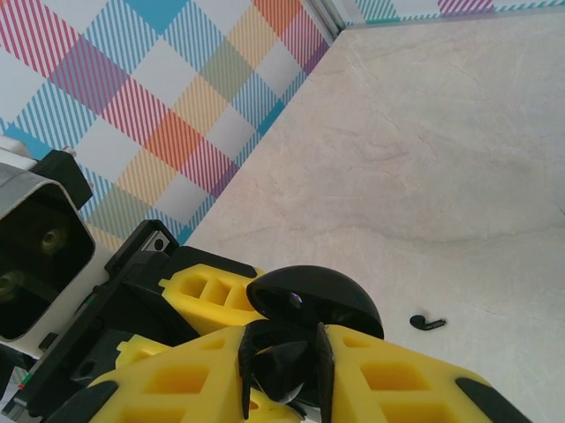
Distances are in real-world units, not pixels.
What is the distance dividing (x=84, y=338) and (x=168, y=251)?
0.060 metres

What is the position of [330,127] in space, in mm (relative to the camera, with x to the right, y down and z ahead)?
(89, -146, 593)

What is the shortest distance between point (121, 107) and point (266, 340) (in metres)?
0.601

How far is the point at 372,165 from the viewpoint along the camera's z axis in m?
0.495

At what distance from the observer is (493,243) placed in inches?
13.54

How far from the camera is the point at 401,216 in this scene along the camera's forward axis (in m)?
0.424

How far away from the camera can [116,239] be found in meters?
0.678

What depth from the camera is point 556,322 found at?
0.285 meters

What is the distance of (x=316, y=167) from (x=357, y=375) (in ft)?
1.687

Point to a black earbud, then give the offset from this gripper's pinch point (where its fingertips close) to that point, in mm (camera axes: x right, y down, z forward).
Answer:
[418,322], offset (138, 75, 250)

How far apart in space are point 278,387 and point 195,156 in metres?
0.667

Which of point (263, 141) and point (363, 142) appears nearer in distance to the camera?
point (363, 142)

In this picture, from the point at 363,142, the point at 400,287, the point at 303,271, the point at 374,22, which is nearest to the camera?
the point at 303,271

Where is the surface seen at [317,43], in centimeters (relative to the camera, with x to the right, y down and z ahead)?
(8.9, -38.5, 78.4)

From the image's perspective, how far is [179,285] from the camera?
140 millimetres

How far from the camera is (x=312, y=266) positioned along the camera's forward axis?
0.117 metres

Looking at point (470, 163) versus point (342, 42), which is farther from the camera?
point (342, 42)

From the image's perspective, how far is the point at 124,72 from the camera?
1.933ft
